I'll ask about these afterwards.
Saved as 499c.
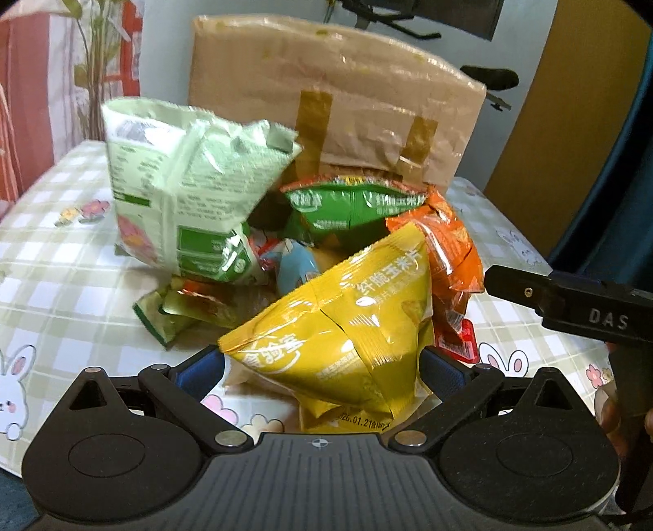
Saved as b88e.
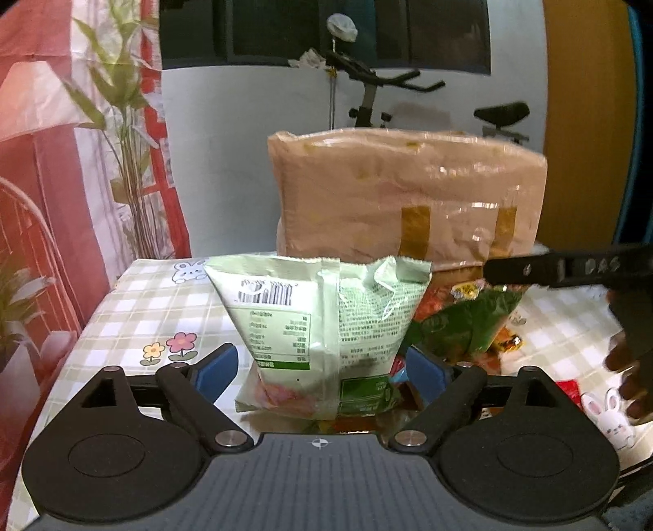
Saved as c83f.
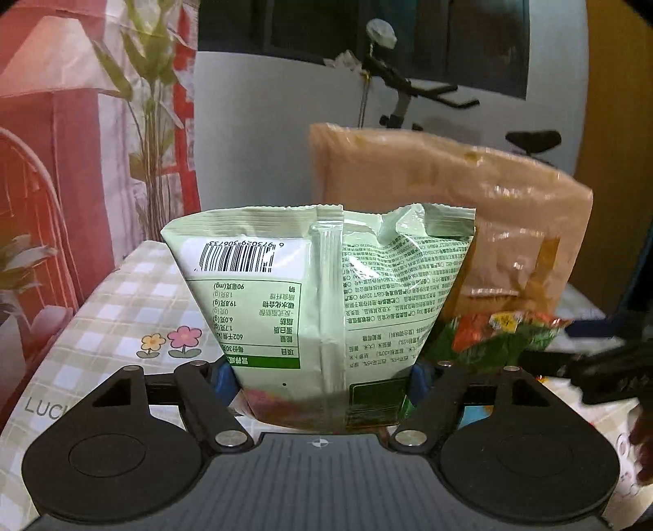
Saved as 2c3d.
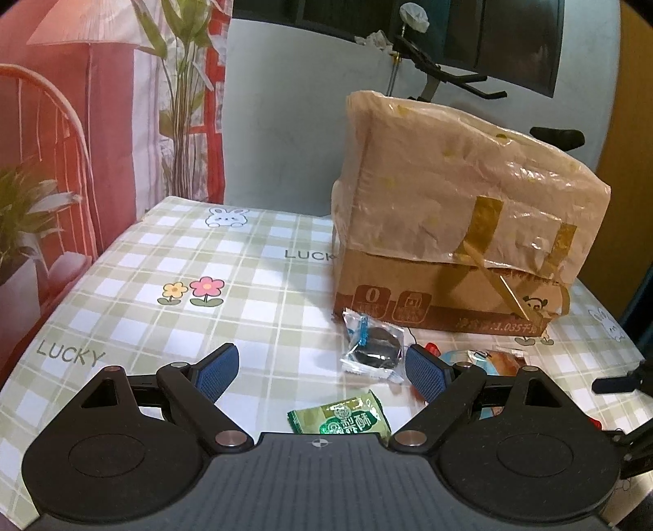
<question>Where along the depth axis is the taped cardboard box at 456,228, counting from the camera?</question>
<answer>0.251m</answer>
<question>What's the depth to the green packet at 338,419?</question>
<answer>0.213m</answer>
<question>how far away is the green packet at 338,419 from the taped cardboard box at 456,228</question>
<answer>0.189m</answer>
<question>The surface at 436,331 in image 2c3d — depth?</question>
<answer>0.328m</answer>
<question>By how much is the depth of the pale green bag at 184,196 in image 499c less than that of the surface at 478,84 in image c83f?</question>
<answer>1.016m</answer>
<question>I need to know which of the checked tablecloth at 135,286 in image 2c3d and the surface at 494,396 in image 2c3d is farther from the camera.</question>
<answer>The checked tablecloth at 135,286 in image 2c3d</answer>
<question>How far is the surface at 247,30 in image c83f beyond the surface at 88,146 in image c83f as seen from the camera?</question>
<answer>0.710m</answer>
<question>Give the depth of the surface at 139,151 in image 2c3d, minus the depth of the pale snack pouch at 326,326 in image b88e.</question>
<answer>0.305m</answer>
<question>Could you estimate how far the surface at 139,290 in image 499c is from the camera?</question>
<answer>0.247m</answer>
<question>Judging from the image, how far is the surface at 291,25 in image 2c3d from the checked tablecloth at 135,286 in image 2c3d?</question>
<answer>1.336m</answer>
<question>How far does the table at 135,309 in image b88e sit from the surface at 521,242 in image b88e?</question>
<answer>0.538m</answer>
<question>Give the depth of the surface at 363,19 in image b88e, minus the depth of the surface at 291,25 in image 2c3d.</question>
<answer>0.363m</answer>
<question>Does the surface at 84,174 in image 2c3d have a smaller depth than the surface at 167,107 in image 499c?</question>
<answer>No</answer>
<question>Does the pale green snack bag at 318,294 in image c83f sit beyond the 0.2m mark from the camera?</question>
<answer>No</answer>
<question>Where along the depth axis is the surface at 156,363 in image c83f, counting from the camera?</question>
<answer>0.283m</answer>
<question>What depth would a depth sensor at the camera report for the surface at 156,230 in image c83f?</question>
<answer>0.622m</answer>
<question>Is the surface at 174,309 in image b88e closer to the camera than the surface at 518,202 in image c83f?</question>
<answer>No</answer>
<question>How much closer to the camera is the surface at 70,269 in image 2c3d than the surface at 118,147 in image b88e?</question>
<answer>0.167m</answer>
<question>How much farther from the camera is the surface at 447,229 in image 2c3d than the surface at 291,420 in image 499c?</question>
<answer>0.056m</answer>
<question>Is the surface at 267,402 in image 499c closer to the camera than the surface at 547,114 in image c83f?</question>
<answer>Yes</answer>
